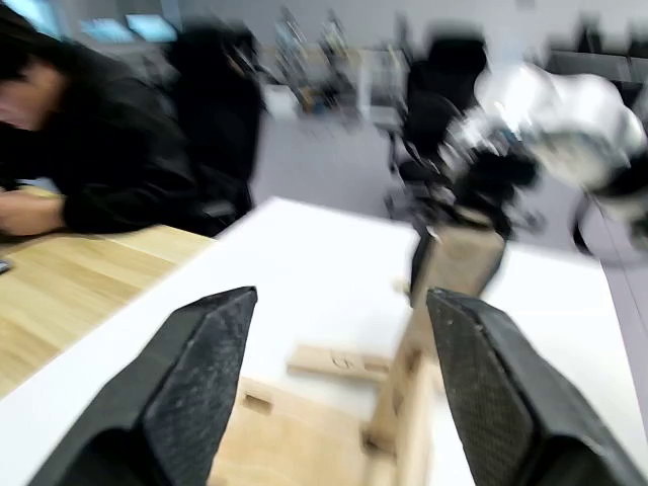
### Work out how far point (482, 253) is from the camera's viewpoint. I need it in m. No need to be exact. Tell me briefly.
Depth: 0.23 m.

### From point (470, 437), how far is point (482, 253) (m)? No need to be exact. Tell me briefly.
Best guess: 0.19 m.

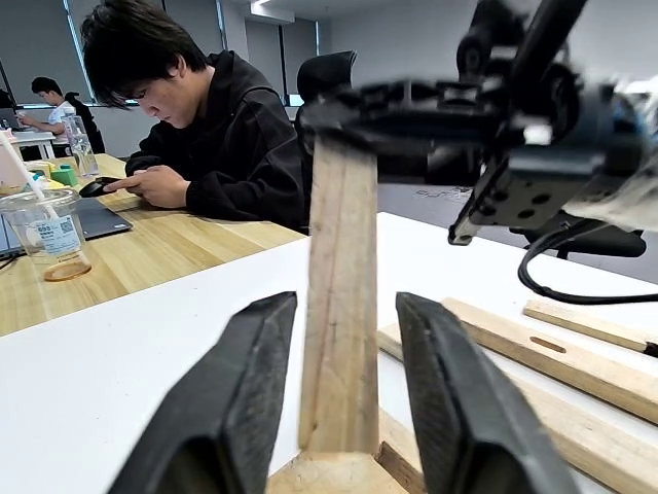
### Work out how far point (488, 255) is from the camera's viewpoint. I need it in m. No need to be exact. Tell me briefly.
Depth: 0.51 m.

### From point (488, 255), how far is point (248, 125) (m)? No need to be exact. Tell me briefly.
Best guess: 0.61 m.

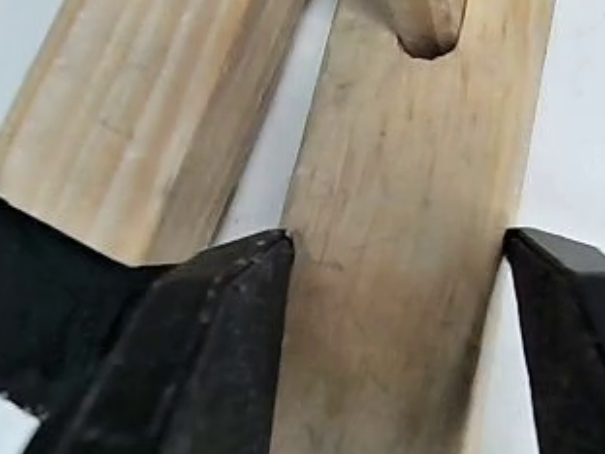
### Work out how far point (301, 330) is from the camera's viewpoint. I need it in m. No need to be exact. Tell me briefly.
Depth: 0.10 m.

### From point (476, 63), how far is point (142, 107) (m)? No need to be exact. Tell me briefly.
Best guess: 0.06 m.

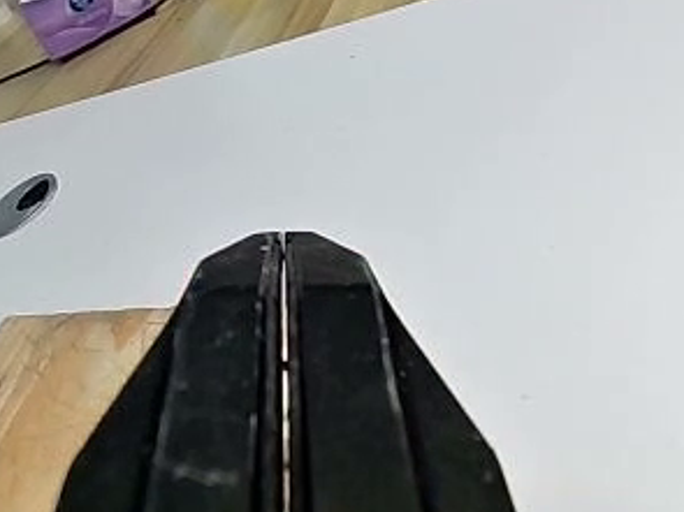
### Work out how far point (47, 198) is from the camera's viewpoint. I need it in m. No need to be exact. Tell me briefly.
Depth: 0.46 m.

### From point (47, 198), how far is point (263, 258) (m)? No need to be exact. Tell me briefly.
Best guess: 0.43 m.

